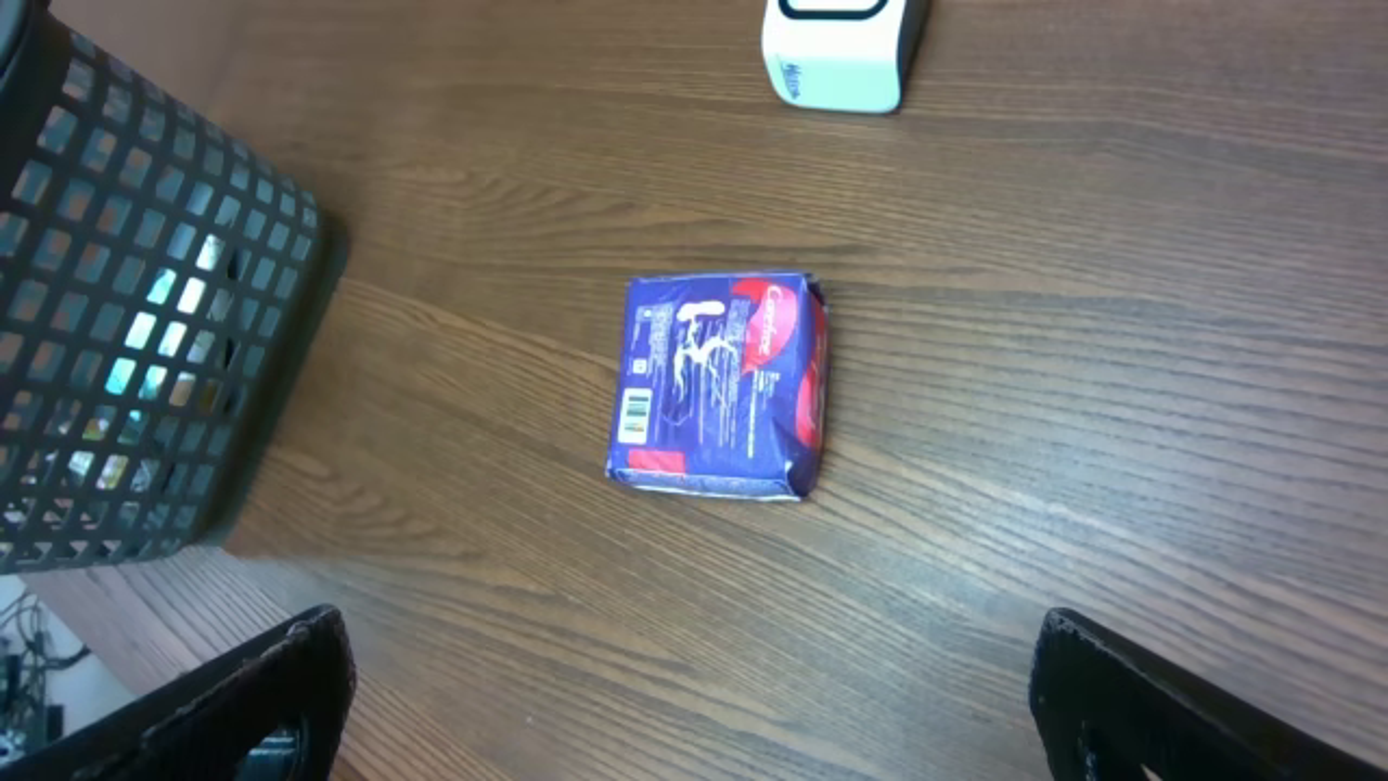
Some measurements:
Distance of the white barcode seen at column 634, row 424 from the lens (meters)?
0.423 meters
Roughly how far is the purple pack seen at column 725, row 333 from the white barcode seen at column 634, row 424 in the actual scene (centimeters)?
7.8 centimeters
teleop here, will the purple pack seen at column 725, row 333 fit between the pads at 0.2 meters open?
yes
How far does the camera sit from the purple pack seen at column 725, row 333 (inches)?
15.9 inches
